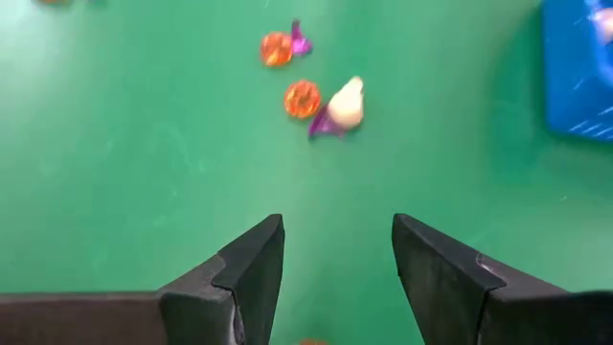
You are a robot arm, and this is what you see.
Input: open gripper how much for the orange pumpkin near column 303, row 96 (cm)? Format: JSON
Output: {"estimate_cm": 2}
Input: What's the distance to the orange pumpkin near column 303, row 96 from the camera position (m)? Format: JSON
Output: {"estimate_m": 0.20}
